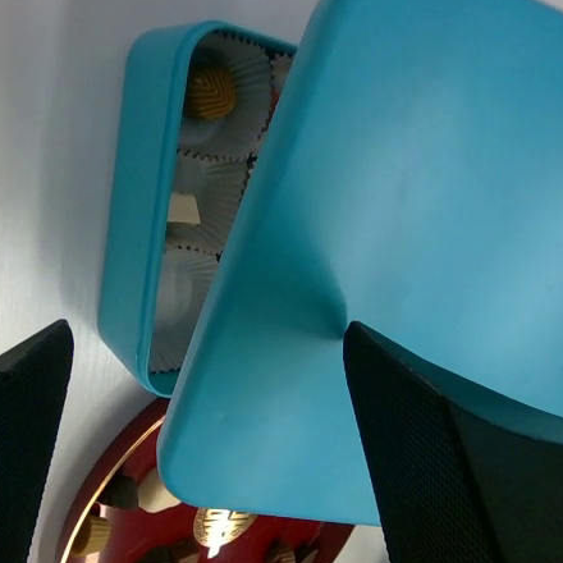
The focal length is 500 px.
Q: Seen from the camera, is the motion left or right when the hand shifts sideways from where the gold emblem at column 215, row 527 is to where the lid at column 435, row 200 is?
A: right
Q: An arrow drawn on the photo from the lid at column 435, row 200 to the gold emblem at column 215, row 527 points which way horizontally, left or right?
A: left
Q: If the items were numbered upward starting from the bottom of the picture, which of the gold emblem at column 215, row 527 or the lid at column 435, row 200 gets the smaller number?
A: the gold emblem
